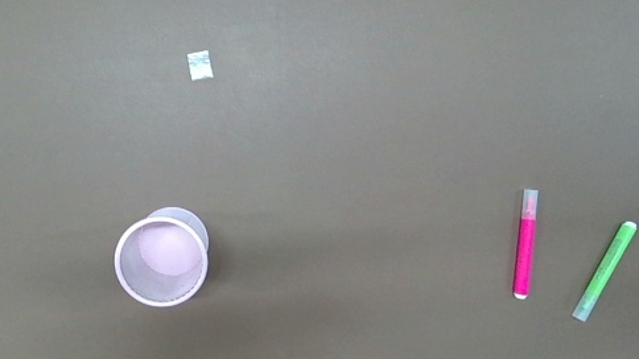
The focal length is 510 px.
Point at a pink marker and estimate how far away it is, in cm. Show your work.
Position in the image: (530, 194)
Edge pixels: (520, 299), (530, 191)
Apparent size = √((530 − 520)² + (299 − 191)²) = 108 px
Actual size ≈ 13.0 cm
Depth = focal length × actual size ÷ apparent size = 510 × 13.0 ÷ 108 = 61.4 cm
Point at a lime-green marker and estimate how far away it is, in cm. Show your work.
Position in the image: (626, 230)
Edge pixels: (577, 319), (632, 222)
Apparent size = √((632 − 577)² + (319 − 222)²) = 112 px
Actual size ≈ 13.1 cm
Depth = focal length × actual size ÷ apparent size = 510 × 13.1 ÷ 112 = 59.7 cm
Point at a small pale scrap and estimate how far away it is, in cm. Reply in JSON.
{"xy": [198, 61], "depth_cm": 57.1}
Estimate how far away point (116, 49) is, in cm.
56.7
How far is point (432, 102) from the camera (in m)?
0.585
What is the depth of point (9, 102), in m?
0.571
